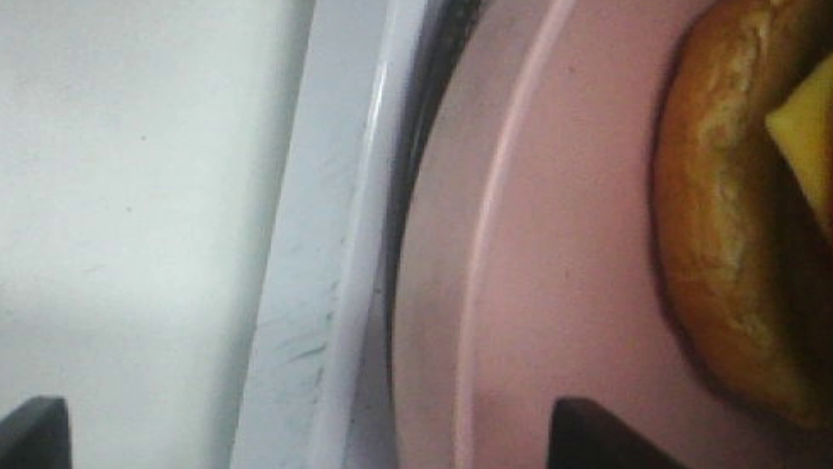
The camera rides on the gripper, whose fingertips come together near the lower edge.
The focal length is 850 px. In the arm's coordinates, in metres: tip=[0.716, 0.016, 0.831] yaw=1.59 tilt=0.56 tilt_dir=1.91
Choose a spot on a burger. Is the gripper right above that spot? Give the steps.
Burger: at (755, 208)
Going straight down, the gripper lands at: (126, 319)
Offset right in the picture ≈ 0.100 m
Offset up in the picture ≈ 0.028 m
Picture right, in the arm's axes = (cos(yaw), sin(yaw)) = (cos(1.59), sin(1.59)) = (-0.019, 1.000)
Picture up, in the arm's axes = (-sin(yaw), cos(yaw)) = (-1.000, -0.019)
Move = offset right * picture right + offset up * picture up = 0.100 * (-0.019, 1.000) + 0.028 * (-1.000, -0.019) = (-0.030, 0.099) m
Target = tip + move = (0.716, 0.016) + (-0.030, 0.099) = (0.686, 0.115) m
Distance to move = sqrt((-0.030)^2 + 0.099^2) = 0.103 m
Lined up (within 0.02 m)? 0.103 >= 0.02, so no
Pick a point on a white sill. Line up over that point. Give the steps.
White sill: at (314, 287)
Going straight down, the gripper lands at: (126, 319)
Offset right in the picture ≈ 0.024 m
Offset up in the picture ≈ 0.013 m
Picture right, in the arm's axes = (cos(yaw), sin(yaw)) = (cos(1.59), sin(1.59)) = (-0.019, 1.000)
Picture up, in the arm's axes = (-sin(yaw), cos(yaw)) = (-1.000, -0.019)
Move = offset right * picture right + offset up * picture up = 0.024 * (-0.019, 1.000) + 0.013 * (-1.000, -0.019) = (-0.013, 0.024) m
Target = tip + move = (0.716, 0.016) + (-0.013, 0.024) = (0.703, 0.040) m
Distance to move = sqrt((-0.013)^2 + 0.024^2) = 0.027 m
Already lined up (within 0.02 m)? 0.027 >= 0.02, so no
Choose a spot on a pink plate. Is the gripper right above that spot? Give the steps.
Pink plate: at (544, 302)
Going straight down, the gripper lands at: (126, 319)
Offset right in the picture ≈ 0.069 m
Offset up in the picture ≈ 0.008 m
Picture right, in the arm's axes = (cos(yaw), sin(yaw)) = (cos(1.59), sin(1.59)) = (-0.019, 1.000)
Picture up, in the arm's axes = (-sin(yaw), cos(yaw)) = (-1.000, -0.019)
Move = offset right * picture right + offset up * picture up = 0.069 * (-0.019, 1.000) + 0.008 * (-1.000, -0.019) = (-0.009, 0.069) m
Target = tip + move = (0.716, 0.016) + (-0.009, 0.069) = (0.707, 0.085) m
Distance to move = sqrt((-0.009)^2 + 0.069^2) = 0.070 m
Lined up (within 0.02 m)? 0.070 >= 0.02, so no
